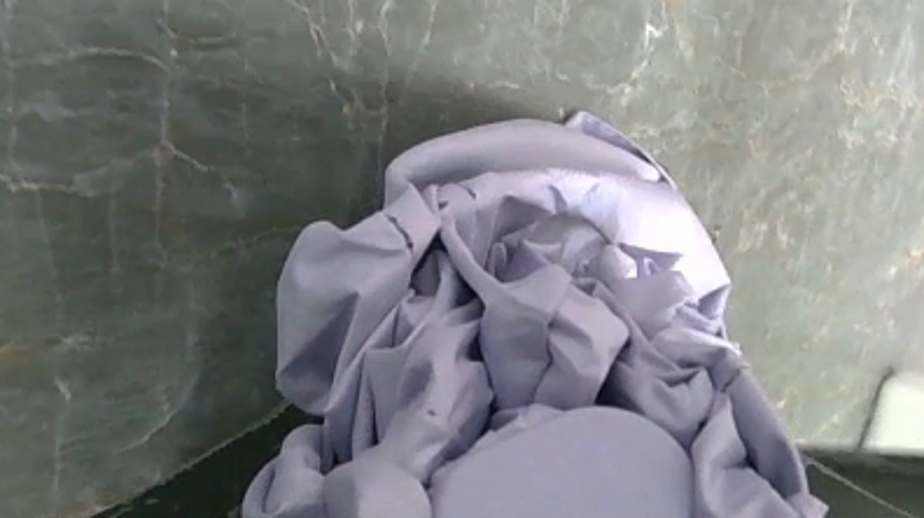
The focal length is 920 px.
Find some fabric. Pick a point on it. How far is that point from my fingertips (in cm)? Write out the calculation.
Where the fingertips would meet: at (507, 375), depth ≈ 14.9 cm
Fabric: at (535, 276), depth ≈ 10.7 cm
Ahead = object depth − fingertip depth = 10.7 − 14.9 = -4.2 cm
Right of the fingertips ≈ 0.4 cm
Down from the fingertips ≈ -1.7 cm
Total distance = √(ahead² + right² + down²) = √((-4.2)² + 0.4² + (-1.7)²) = 4.5 cm
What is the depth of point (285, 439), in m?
0.104
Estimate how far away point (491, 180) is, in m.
0.123
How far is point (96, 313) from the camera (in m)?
0.139
